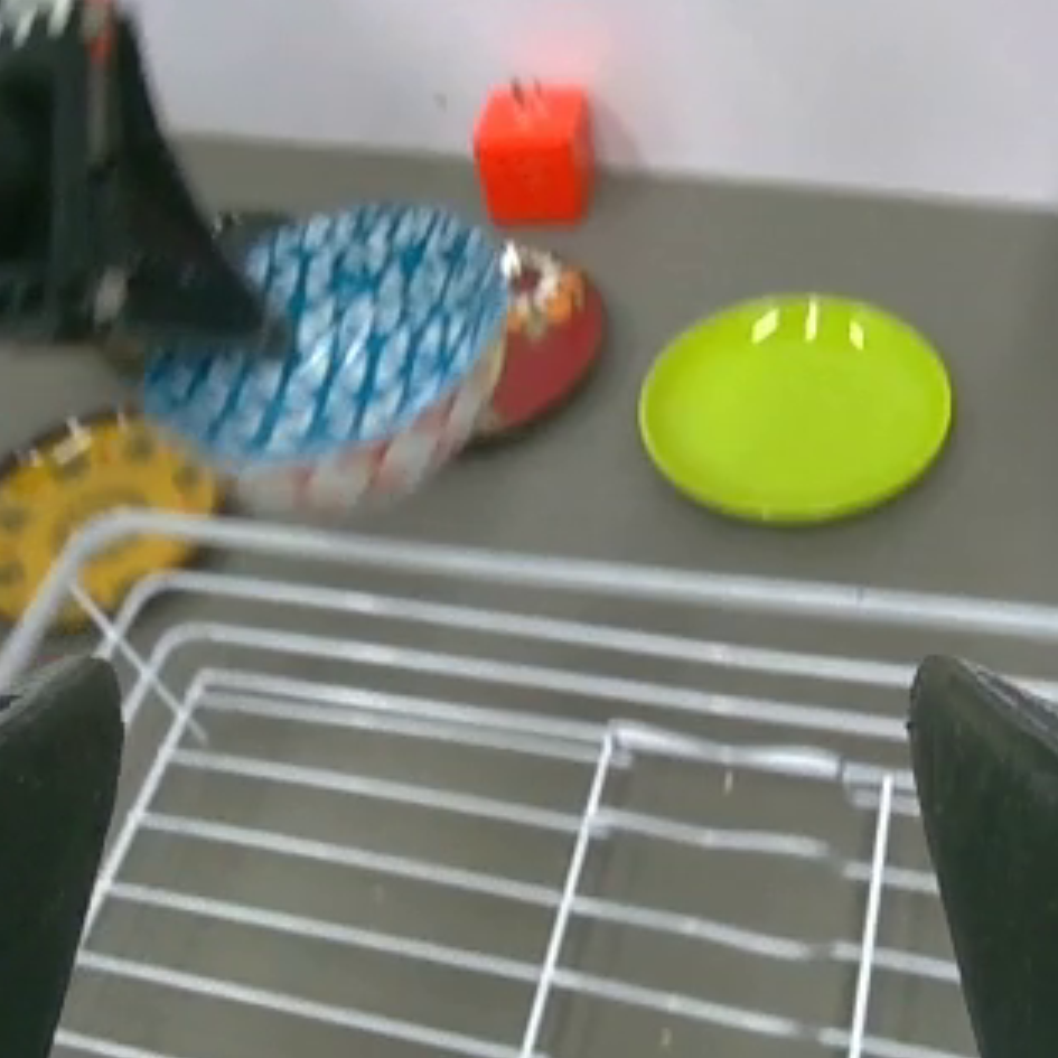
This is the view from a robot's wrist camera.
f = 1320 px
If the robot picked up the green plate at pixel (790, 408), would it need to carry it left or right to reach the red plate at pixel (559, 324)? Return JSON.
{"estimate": "left"}
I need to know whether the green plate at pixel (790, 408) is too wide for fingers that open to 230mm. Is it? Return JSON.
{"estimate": false}
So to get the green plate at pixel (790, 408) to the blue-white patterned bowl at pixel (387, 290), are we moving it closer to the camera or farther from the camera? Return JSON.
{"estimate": "closer"}
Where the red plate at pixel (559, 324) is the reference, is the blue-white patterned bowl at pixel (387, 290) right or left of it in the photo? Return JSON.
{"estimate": "left"}
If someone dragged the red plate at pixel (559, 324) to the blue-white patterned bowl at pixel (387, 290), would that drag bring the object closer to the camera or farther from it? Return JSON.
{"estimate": "closer"}
